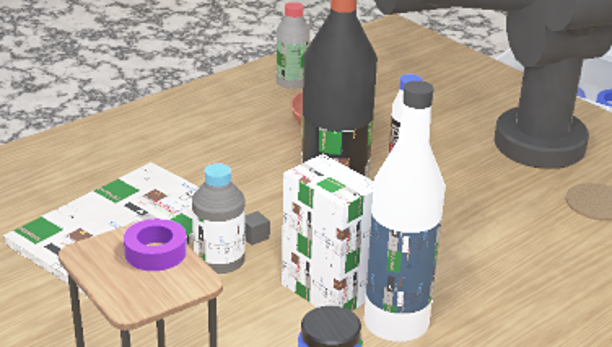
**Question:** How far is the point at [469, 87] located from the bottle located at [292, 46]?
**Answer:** About 1.0 feet.

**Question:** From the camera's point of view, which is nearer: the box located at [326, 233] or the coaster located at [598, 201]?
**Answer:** The box.

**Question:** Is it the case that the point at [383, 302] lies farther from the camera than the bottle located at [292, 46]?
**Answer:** No.

